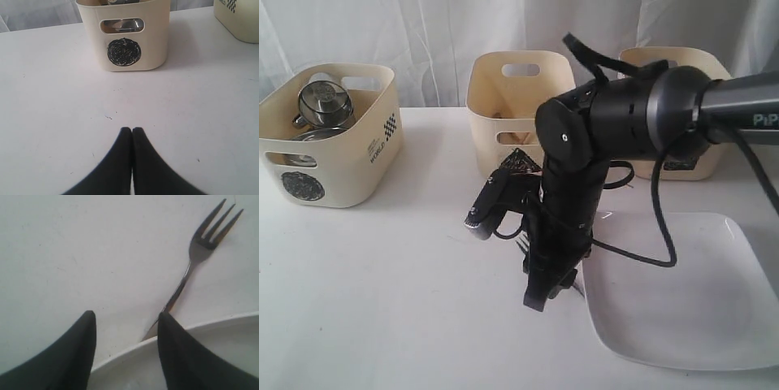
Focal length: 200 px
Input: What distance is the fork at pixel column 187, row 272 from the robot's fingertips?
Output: The distance separating the fork at pixel column 187, row 272 from the fingertips is 8.4 centimetres.
